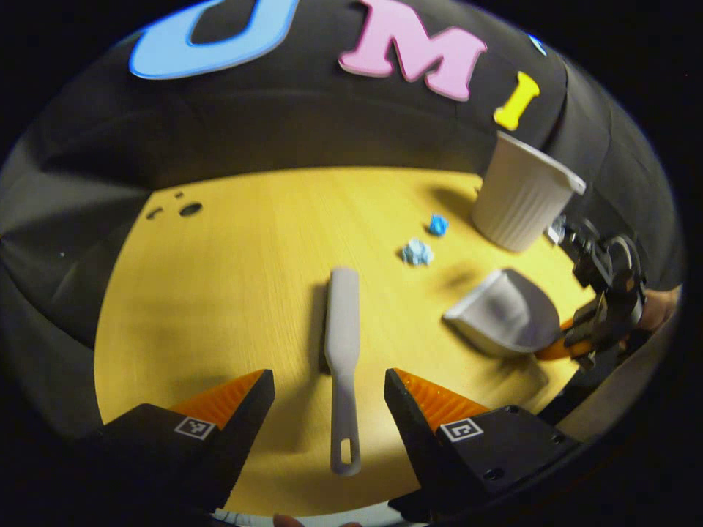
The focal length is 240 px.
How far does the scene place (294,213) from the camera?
0.43 metres

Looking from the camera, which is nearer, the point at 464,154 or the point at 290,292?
the point at 290,292

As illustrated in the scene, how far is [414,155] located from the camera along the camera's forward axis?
0.60m

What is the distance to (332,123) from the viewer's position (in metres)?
0.43

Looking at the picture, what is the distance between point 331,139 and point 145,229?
455mm

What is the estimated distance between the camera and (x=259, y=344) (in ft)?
0.80

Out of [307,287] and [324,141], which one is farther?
[324,141]

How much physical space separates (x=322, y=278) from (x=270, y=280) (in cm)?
7.3

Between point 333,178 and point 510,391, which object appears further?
point 333,178

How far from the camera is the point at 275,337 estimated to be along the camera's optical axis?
0.26m

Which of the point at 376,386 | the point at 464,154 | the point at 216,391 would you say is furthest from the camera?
the point at 464,154

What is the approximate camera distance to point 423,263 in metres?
0.39

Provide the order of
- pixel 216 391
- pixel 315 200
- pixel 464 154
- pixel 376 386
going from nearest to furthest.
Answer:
1. pixel 216 391
2. pixel 376 386
3. pixel 315 200
4. pixel 464 154

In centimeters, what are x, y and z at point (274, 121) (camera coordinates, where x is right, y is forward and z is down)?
(-14.8, 37.4, -32.3)

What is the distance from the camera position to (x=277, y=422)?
184mm

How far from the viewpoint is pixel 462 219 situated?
0.53m

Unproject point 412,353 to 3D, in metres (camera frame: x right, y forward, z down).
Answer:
(0.078, 0.272, 0.127)

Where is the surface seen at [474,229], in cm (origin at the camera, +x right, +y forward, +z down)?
(29.2, 50.5, -9.2)

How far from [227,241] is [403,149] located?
51.8cm

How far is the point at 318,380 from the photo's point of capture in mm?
228

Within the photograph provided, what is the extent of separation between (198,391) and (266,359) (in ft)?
0.32

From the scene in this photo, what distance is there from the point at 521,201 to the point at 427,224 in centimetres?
21.5

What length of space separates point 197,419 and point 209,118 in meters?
0.49
